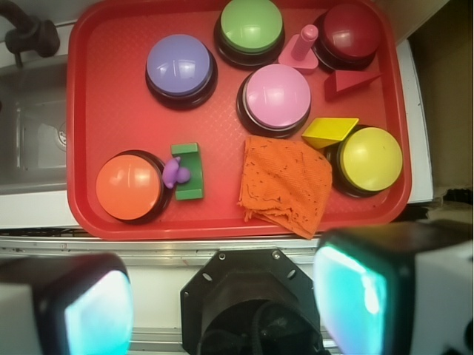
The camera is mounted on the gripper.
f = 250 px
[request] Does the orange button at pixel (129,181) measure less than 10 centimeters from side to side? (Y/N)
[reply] Y
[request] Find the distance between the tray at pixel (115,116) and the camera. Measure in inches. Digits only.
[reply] 11.4
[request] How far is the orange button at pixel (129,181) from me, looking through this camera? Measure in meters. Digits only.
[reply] 0.255
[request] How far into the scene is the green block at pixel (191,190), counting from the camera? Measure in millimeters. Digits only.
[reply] 261
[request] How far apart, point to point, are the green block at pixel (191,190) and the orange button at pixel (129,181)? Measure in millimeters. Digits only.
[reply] 66
